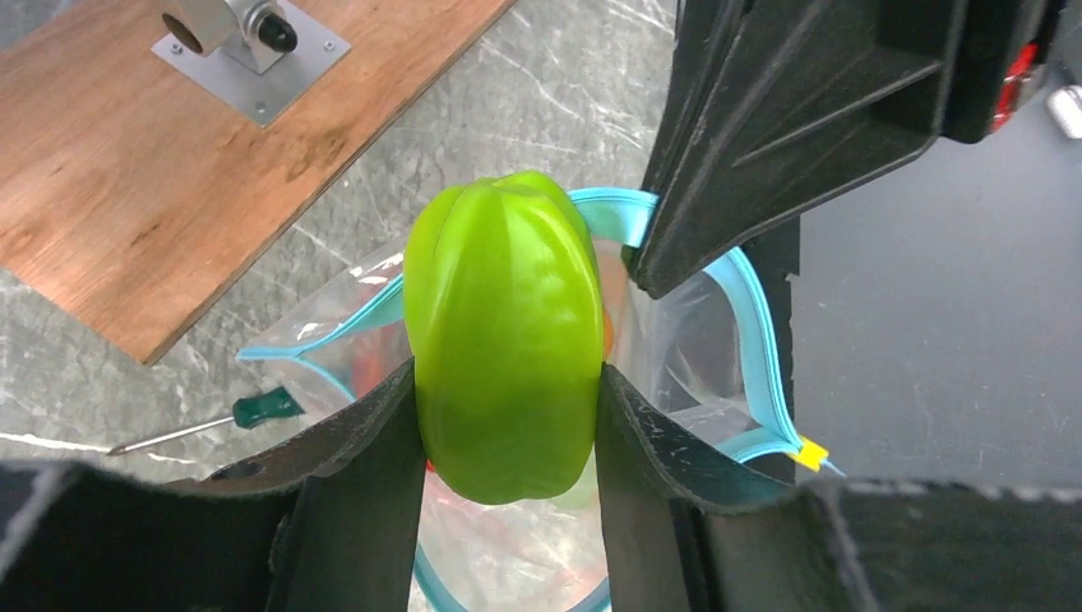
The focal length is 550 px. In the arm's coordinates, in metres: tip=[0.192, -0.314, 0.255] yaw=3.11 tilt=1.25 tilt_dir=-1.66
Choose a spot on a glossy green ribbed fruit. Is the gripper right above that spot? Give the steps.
Glossy green ribbed fruit: pixel (504, 338)
Spot straight below the gripper: (517, 373)
Gap right in the image ≈ -0.008 m
Gap up in the image ≈ 0.001 m
Image right, in the arm's axes = (cos(yaw), sin(yaw)) = (cos(3.11), sin(3.11)) = (-1.000, 0.032)
Image up, in the arm's axes = (-sin(yaw), cos(yaw)) = (-0.032, -1.000)
Move = gap right × image right + gap up × image up = -0.008 × (-1.000, 0.032) + 0.001 × (-0.032, -1.000) = (0.008, -0.001) m
New position = tip + move = (0.192, -0.314) + (0.008, -0.001) = (0.200, -0.315) m
Length of the move = √(0.008² + (-0.001)²) = 0.008 m
Lined up (within 0.02 m)? 0.008 < 0.02, so yes
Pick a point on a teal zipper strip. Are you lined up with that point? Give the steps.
Teal zipper strip: pixel (753, 320)
Spot straight below the gripper: (517, 373)
Gap right in the image ≈ 0.069 m
Gap up in the image ≈ 0.018 m
Image right, in the arm's axes = (cos(yaw), sin(yaw)) = (cos(3.11), sin(3.11)) = (-1.000, 0.032)
Image up, in the arm's axes = (-sin(yaw), cos(yaw)) = (-0.032, -1.000)
Move = gap right × image right + gap up × image up = 0.069 × (-1.000, 0.032) + 0.018 × (-0.032, -1.000) = (-0.070, -0.016) m
New position = tip + move = (0.192, -0.314) + (-0.070, -0.016) = (0.122, -0.330) m
Length of the move = √((-0.070)² + (-0.016)²) = 0.072 m
Lined up (within 0.02 m)? 0.072 ≥ 0.02, so no
